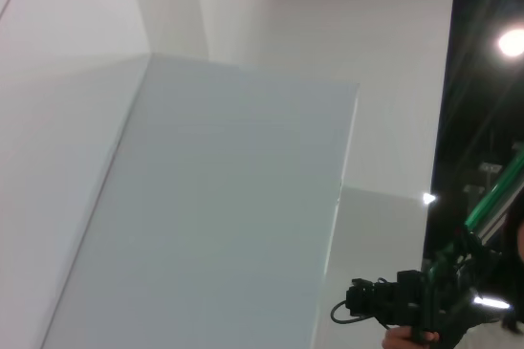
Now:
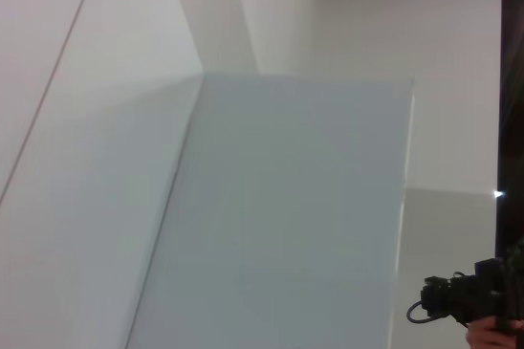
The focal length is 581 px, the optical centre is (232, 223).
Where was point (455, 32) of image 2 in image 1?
[404, 39]
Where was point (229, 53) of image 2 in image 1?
[181, 36]
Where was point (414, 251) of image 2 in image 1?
[347, 250]
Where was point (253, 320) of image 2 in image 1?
[182, 310]
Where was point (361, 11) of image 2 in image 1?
[317, 9]
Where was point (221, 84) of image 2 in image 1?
[168, 68]
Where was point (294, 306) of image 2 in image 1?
[223, 299]
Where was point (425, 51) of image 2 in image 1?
[375, 55]
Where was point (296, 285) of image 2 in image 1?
[228, 278]
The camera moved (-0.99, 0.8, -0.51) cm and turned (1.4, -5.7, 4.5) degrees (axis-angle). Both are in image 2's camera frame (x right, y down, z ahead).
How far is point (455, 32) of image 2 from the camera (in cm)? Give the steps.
In image 1: (404, 39)
Lens distortion: small
Without the rotation = (404, 39) rotated by (-1.4, 5.7, -4.5) degrees = (452, 33)
Disparity in x = 452 - 455 = -3 px, too small to triangulate
Estimated depth ≈ 230.8 cm
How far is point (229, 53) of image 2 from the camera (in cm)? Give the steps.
In image 1: (181, 36)
Lens distortion: small
Without the rotation = (181, 36) rotated by (-1.4, 5.7, -4.5) degrees = (225, 55)
Disparity in x = 225 - 229 = -4 px, too small to triangulate
Estimated depth ≈ 133.8 cm
